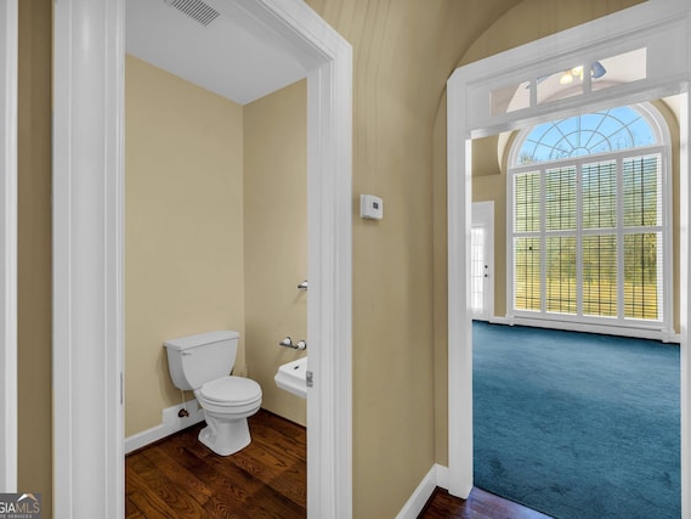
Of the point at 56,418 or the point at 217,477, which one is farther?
the point at 217,477

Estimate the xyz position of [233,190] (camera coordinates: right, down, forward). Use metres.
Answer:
(-0.91, -0.56, 2.78)

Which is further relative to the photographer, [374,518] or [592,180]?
[592,180]

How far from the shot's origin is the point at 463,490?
1785mm

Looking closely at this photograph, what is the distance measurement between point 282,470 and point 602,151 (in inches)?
236

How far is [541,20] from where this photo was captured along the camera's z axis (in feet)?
5.34

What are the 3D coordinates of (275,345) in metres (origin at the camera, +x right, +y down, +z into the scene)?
(-0.54, 0.67, 2.63)

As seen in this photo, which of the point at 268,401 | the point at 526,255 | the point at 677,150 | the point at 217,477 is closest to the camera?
the point at 217,477

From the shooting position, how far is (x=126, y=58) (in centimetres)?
217

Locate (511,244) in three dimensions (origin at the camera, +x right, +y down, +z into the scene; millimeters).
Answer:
(2952, -259, 5938)

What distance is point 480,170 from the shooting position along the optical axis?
19.9ft

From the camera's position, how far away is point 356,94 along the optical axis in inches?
50.9

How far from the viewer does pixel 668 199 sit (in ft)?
15.0

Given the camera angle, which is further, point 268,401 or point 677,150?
point 677,150

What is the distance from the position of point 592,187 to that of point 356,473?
574 cm

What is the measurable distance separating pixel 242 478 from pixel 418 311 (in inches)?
54.4

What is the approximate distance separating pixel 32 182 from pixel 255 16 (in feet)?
2.34

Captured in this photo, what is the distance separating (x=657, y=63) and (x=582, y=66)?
27 centimetres

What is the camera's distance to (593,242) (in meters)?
5.17

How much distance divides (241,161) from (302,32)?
1.94m

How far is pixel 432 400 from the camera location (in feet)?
6.20

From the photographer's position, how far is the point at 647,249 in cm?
476

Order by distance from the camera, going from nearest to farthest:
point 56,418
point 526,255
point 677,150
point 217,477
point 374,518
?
1. point 56,418
2. point 374,518
3. point 217,477
4. point 677,150
5. point 526,255
